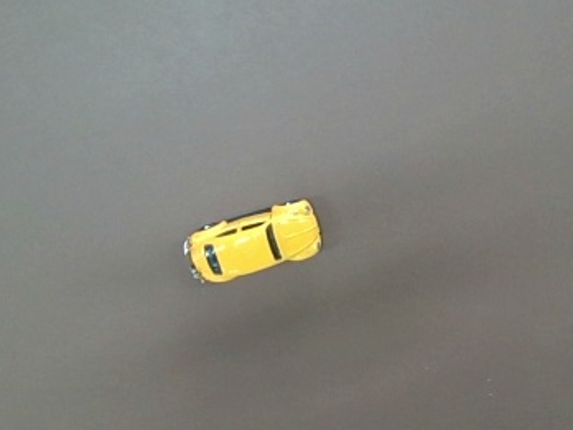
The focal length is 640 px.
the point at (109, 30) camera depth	19.7in.
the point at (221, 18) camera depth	19.7in.
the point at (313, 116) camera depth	20.3in.
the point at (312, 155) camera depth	20.6in.
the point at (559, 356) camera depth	22.2in.
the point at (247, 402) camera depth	22.4in.
